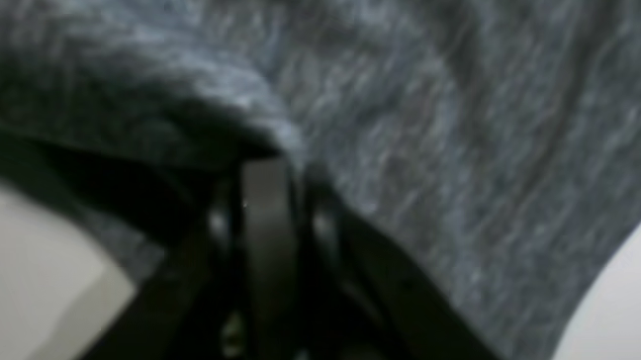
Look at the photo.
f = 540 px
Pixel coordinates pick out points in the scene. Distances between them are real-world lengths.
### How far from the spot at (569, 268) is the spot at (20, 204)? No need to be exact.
14 cm

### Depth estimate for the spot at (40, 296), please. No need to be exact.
12 cm

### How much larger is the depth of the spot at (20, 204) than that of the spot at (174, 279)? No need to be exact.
4 cm

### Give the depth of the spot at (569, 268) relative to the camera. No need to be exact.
15 cm

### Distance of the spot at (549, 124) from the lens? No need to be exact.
15 cm

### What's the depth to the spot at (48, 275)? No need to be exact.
13 cm

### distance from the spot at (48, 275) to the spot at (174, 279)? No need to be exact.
6 cm

